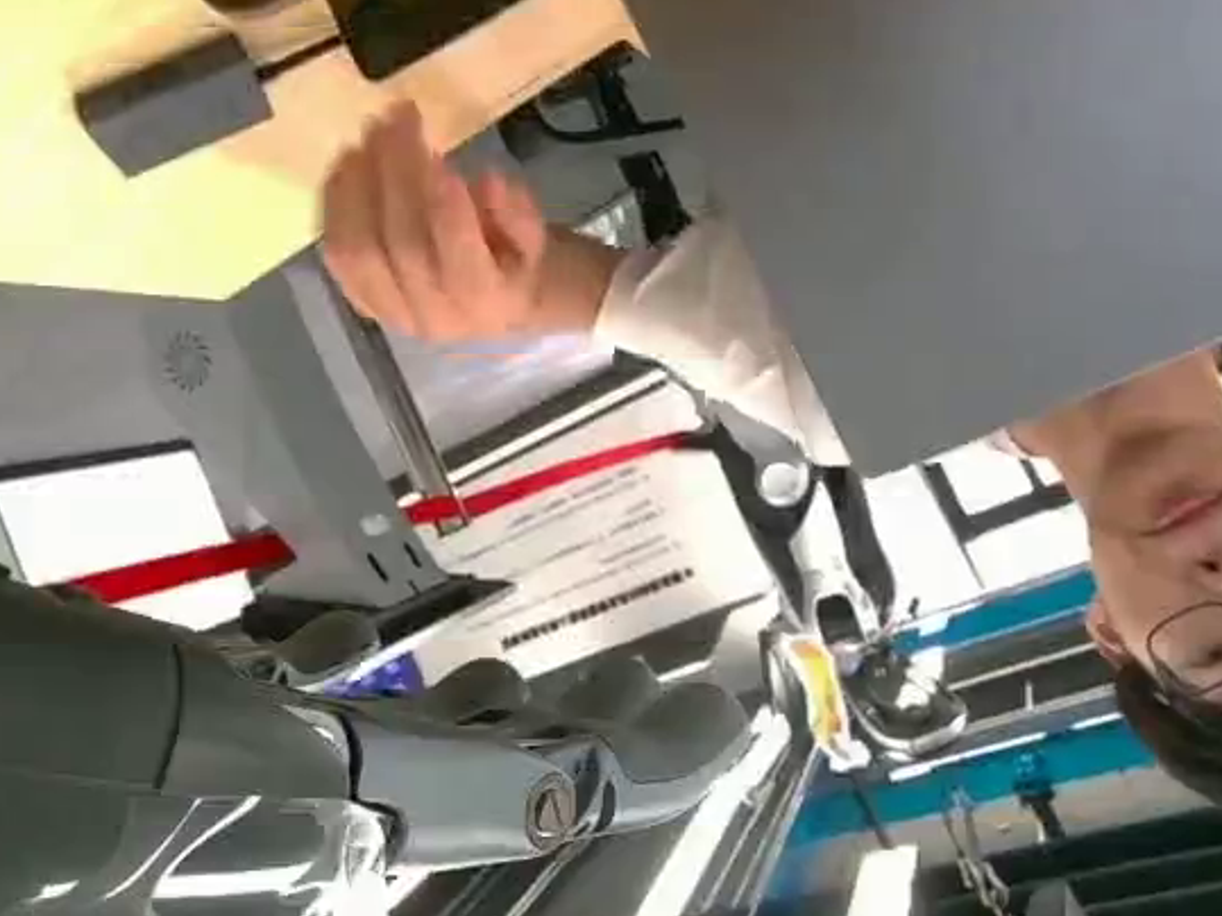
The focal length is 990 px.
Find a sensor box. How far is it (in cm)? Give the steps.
Pixel: (171, 103)
Edges: (94, 139), (254, 73)
Size in pixels = √((254 − 94)² + (139 − 73)²) = 173 px
True size ≈ 6.8 cm
Depth = focal length × true size / size in pixels = 990 × 6.8 / 173 = 38.9 cm
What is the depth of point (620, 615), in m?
5.768
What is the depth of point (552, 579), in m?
5.816
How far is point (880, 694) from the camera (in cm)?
197.0
